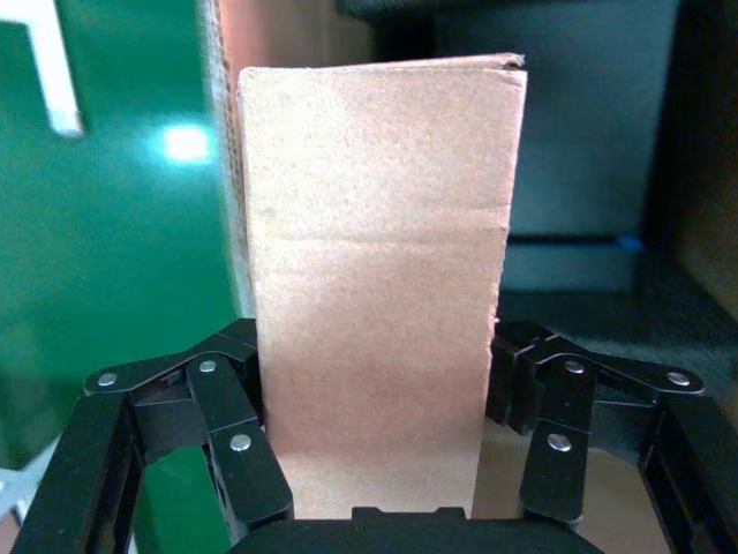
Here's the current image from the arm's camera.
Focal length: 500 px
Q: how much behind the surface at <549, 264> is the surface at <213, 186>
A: 451 mm.
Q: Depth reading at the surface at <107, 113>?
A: 826 mm.
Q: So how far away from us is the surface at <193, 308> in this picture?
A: 991 mm.
